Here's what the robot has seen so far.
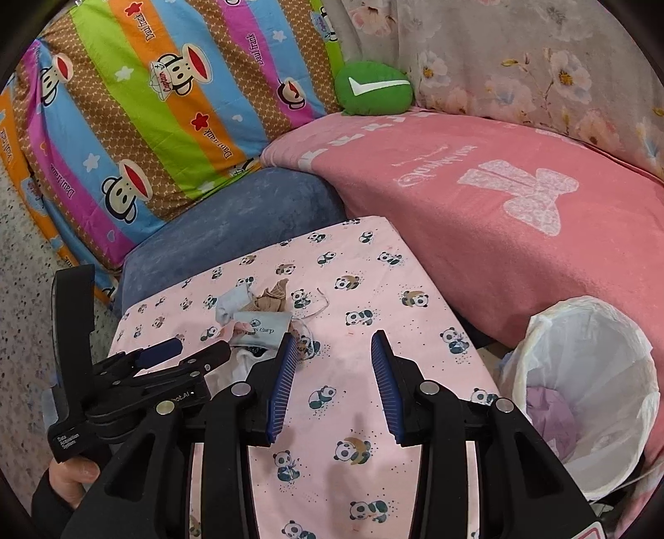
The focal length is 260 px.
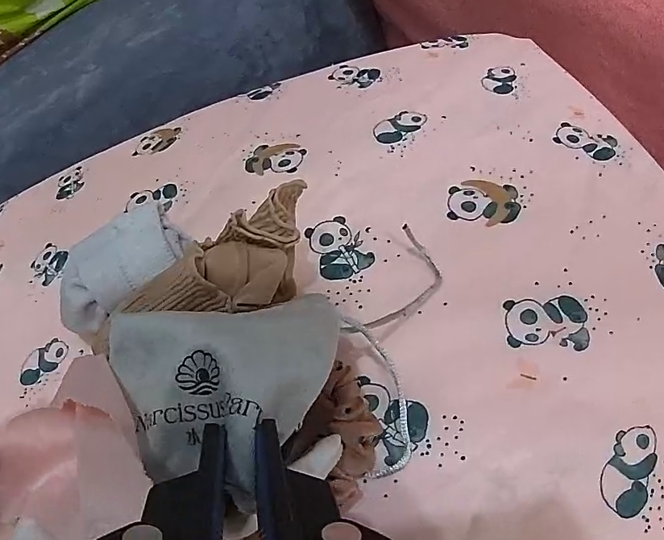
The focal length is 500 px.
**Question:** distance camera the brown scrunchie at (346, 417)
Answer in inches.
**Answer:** 6.1

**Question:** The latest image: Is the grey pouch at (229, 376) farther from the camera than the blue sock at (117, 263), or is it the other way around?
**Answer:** blue sock

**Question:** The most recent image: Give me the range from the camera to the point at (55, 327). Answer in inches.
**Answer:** 9.1

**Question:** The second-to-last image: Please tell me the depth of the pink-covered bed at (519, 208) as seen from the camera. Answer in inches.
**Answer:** 12.4

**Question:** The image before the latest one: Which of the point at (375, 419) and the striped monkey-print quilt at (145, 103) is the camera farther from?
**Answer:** striped monkey-print quilt at (145, 103)

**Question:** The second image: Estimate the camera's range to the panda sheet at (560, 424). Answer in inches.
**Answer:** 6.1

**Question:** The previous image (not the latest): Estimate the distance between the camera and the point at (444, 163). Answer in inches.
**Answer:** 18.5

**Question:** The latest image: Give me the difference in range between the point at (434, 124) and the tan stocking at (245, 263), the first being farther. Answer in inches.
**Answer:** 3.3

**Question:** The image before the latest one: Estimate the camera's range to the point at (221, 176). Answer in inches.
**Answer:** 34.0

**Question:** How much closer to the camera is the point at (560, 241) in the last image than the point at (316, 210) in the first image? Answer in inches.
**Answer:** 20.6

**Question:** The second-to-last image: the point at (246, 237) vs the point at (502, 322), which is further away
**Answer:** point at (246, 237)

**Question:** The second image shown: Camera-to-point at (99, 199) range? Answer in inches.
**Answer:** 11.4

